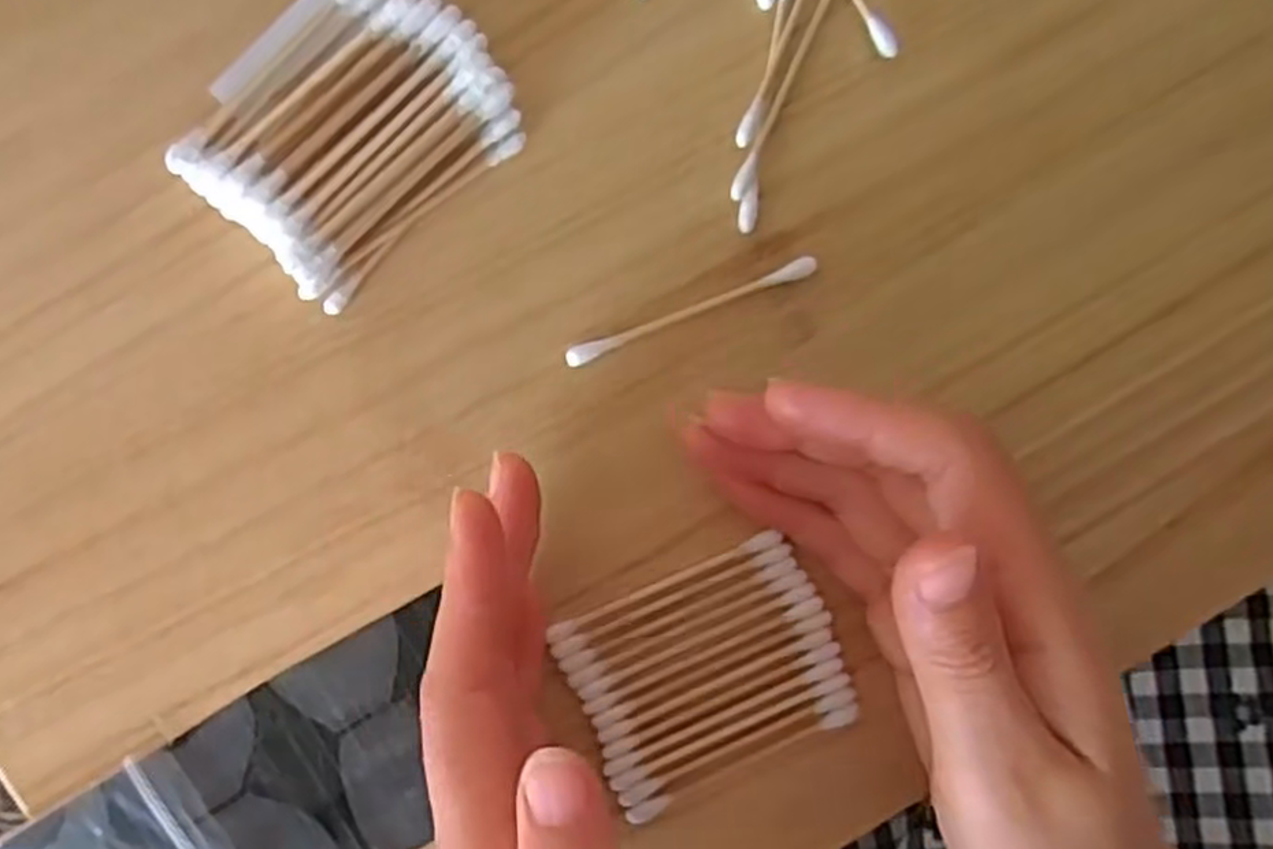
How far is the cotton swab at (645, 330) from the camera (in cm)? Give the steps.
Edges: (565, 362), (817, 262)
Physical size ~ 7.2 cm
Size in pixels = sqrt((817 - 565)**2 + (362 - 262)**2) = 271 px
Focal length ~ 990 px
Distance = focal length * physical size / size in pixels = 990 * 7.2 / 271 = 26.3 cm
